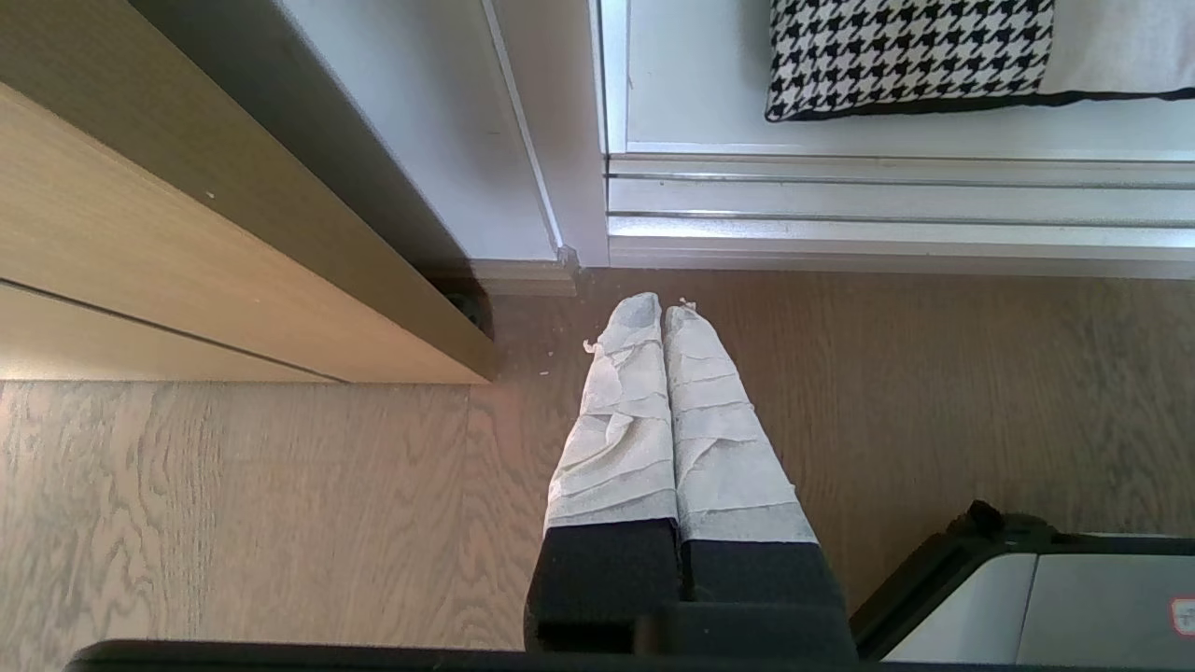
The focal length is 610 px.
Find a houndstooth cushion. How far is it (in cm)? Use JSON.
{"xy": [873, 54], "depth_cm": 55.6}
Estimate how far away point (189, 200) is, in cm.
20.9
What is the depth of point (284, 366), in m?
0.552
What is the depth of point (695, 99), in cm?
65.1
